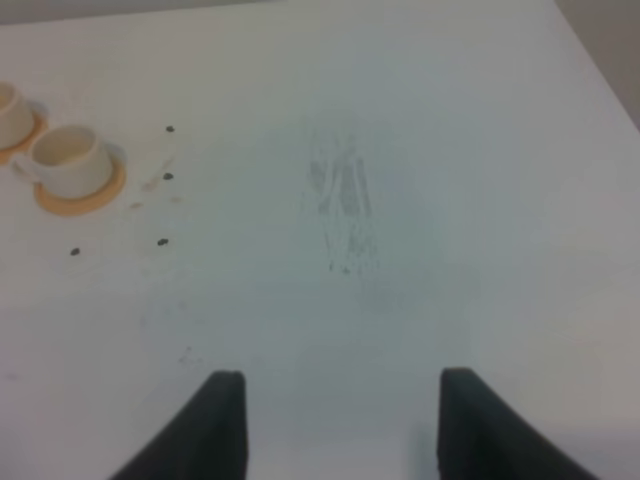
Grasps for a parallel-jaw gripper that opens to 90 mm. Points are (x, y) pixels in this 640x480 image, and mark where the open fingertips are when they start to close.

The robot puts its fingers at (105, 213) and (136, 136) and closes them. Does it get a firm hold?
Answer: No

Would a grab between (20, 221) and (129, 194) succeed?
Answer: No

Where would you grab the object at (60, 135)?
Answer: [[17, 186], [120, 159]]

